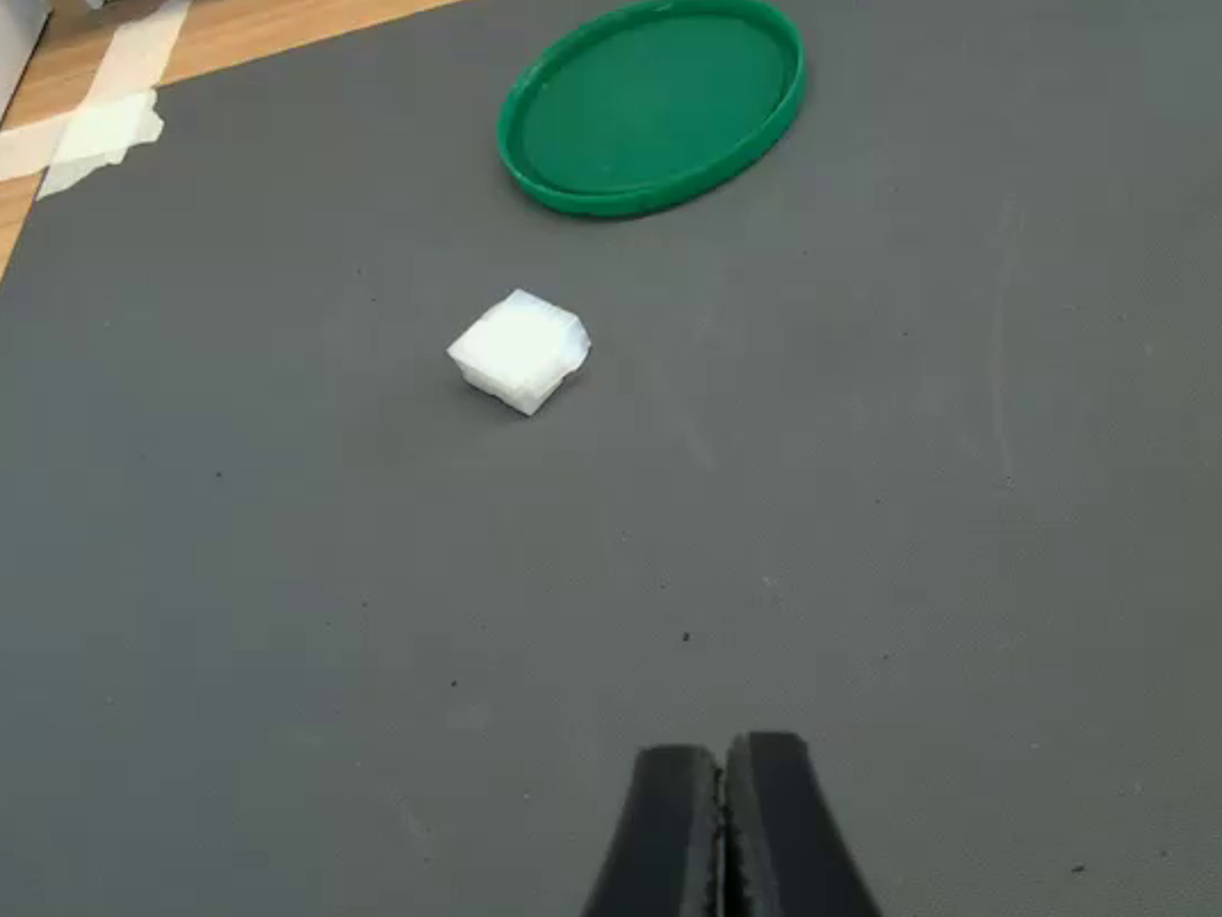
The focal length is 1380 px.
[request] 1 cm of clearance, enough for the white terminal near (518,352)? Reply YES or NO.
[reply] NO
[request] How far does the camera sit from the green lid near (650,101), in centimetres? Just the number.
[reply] 37.6
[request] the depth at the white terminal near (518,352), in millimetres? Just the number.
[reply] 317
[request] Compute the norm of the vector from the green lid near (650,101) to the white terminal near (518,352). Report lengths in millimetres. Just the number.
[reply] 98
